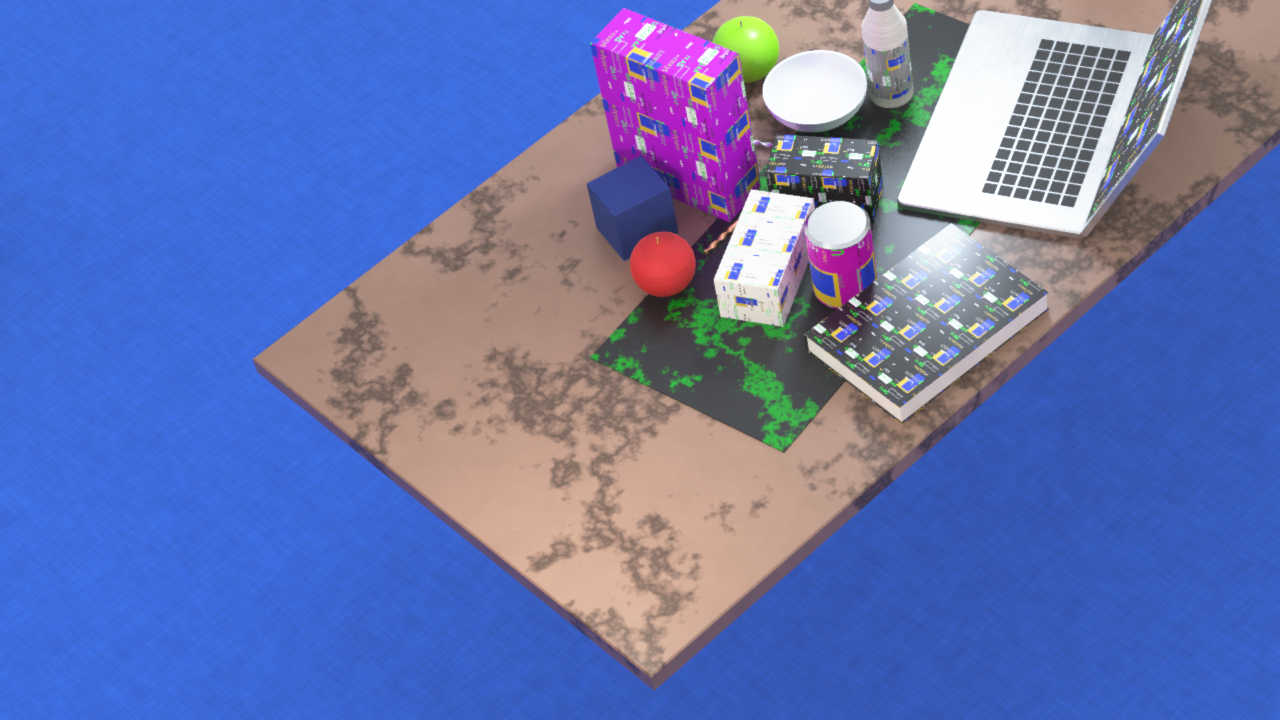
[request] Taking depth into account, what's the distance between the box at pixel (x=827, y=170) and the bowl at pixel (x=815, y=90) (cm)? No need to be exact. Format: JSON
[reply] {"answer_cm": 22}
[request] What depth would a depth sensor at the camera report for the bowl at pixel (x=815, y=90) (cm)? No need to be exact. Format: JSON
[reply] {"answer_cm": 366}
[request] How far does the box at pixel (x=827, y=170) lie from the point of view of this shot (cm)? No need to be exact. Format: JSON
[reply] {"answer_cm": 347}
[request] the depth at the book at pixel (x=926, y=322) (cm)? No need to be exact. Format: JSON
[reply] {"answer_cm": 336}
